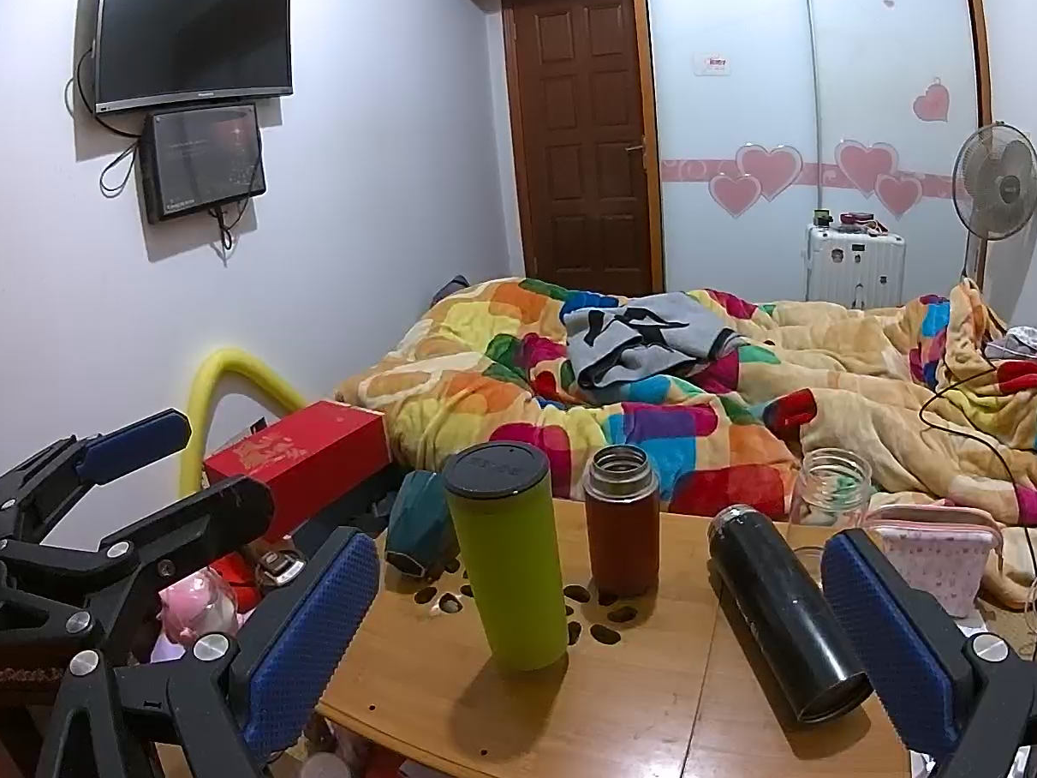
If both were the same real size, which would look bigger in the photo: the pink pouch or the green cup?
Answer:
The green cup
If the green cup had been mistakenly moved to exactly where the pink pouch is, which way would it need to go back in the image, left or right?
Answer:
Left
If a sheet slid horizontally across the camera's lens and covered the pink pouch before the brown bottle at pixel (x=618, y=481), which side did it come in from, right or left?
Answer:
Right
